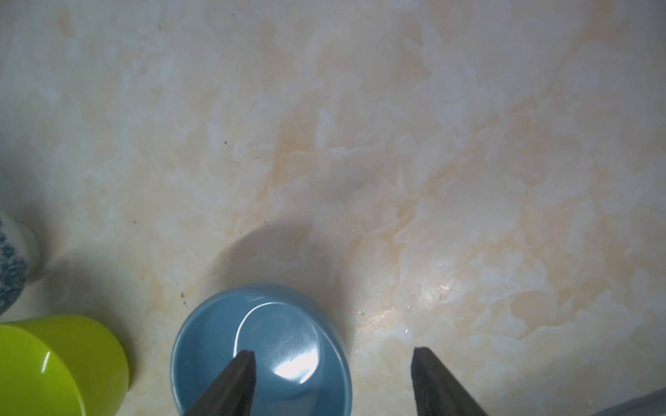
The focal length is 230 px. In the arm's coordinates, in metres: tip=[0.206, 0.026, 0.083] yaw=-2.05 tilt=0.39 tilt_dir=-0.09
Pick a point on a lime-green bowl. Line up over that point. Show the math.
Lime-green bowl: at (63, 360)
Where the gripper would land: (347, 282)
Error right in the picture ~ -0.180 m
Error up in the picture ~ -0.043 m
Picture right, in the arm's axes = (cos(yaw), sin(yaw)) = (cos(-2.05), sin(-2.05)) = (-0.461, -0.887)
Picture up, in the arm's axes = (-sin(yaw), cos(yaw)) = (0.887, -0.461)
Move = error right * picture right + error up * picture up = -0.180 * (-0.461, -0.887) + (-0.043) * (0.887, -0.461) = (0.045, 0.179) m
New position = tip + move = (0.206, 0.026) + (0.045, 0.179) = (0.251, 0.205) m
Length of the move = sqrt(0.045**2 + 0.179**2) = 0.185 m
Lined up to begin with (within 0.02 m)? 0.185 >= 0.02, so no
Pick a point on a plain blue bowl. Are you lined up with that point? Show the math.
Plain blue bowl: at (262, 318)
Where the gripper would land: (347, 282)
Error right in the picture ~ -0.062 m
Error up in the picture ~ -0.028 m
Picture right, in the arm's axes = (cos(yaw), sin(yaw)) = (cos(-2.05), sin(-2.05)) = (-0.461, -0.887)
Picture up, in the arm's axes = (-sin(yaw), cos(yaw)) = (0.887, -0.461)
Move = error right * picture right + error up * picture up = -0.062 * (-0.461, -0.887) + (-0.028) * (0.887, -0.461) = (0.004, 0.068) m
New position = tip + move = (0.206, 0.026) + (0.004, 0.068) = (0.210, 0.094) m
Length of the move = sqrt(0.004**2 + 0.068**2) = 0.068 m
Lined up (within 0.02 m)? 0.068 >= 0.02, so no
